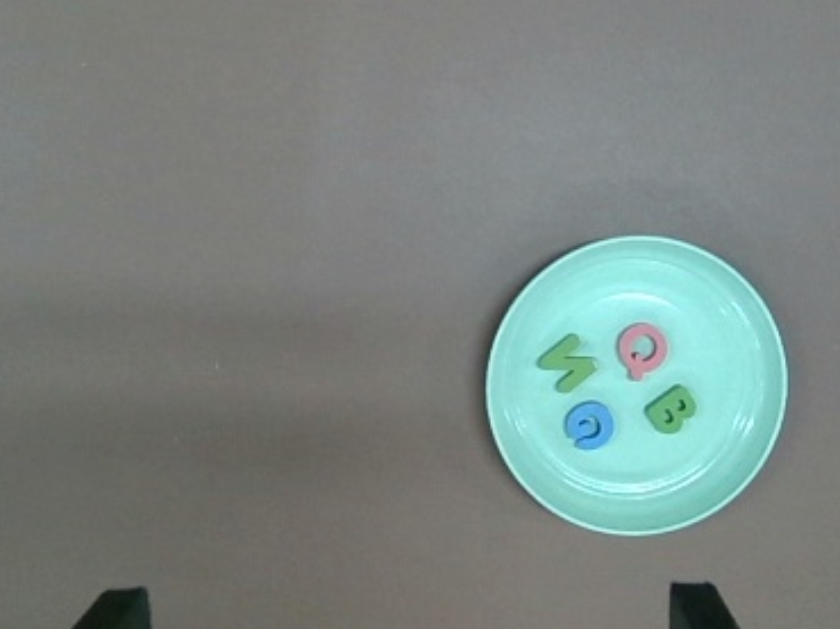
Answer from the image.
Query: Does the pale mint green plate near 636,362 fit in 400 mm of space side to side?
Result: Yes
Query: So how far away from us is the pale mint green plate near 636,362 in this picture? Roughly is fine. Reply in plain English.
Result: 589 mm, roughly.
